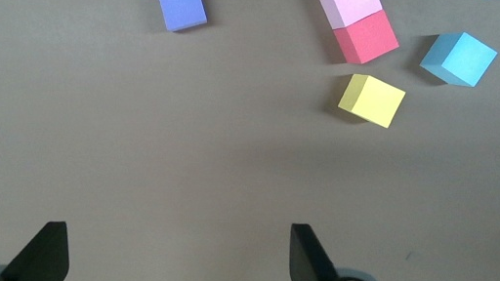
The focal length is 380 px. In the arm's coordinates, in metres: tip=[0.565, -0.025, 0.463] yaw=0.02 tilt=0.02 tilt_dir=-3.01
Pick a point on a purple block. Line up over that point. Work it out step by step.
Purple block: pixel (181, 0)
Spot straight below the gripper: (202, 114)
Gap right in the image ≈ -0.027 m
Gap up in the image ≈ 0.177 m
Image right, in the arm's axes = (cos(yaw), sin(yaw)) = (cos(0.02), sin(0.02)) = (1.000, 0.020)
Image up, in the arm's axes = (-sin(yaw), cos(yaw)) = (-0.020, 1.000)
Move = gap right * image right + gap up * image up = -0.027 * (1.000, 0.020) + 0.177 * (-0.020, 1.000) = (-0.031, 0.176) m
Target = tip + move = (0.565, -0.025) + (-0.031, 0.176) = (0.534, 0.151) m
Length of the move = sqrt((-0.031)^2 + 0.176^2) = 0.179 m
Lined up to begin with (within 0.02 m)? 0.179 >= 0.02, so no
